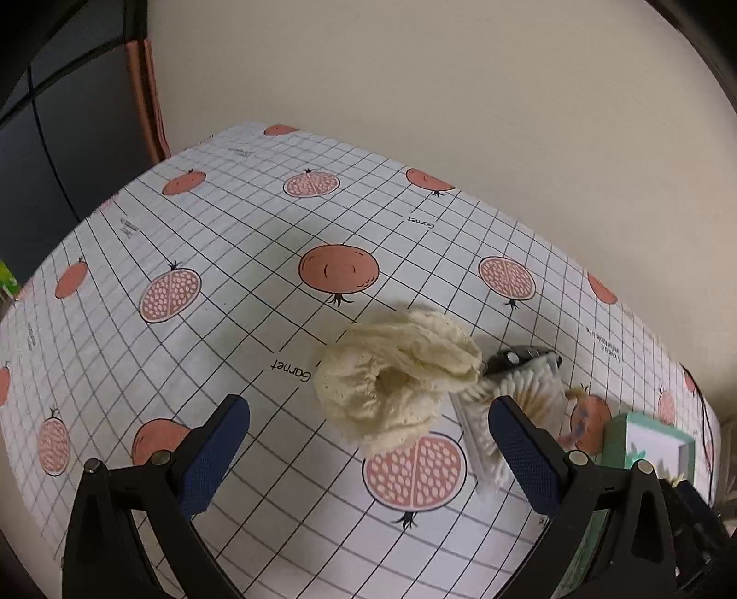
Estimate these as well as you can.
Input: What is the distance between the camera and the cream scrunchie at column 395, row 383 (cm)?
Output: Approximately 17cm.
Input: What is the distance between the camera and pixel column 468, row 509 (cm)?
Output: Approximately 16cm.
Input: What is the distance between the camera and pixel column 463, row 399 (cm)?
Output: Approximately 20cm.
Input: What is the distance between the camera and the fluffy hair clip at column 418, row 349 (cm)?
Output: Approximately 17cm.
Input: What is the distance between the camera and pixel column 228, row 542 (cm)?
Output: Approximately 13cm.
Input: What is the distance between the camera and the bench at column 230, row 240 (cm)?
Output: Approximately 26cm.
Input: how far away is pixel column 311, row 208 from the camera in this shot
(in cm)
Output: Approximately 30cm.
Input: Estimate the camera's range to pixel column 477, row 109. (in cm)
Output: Approximately 30cm.
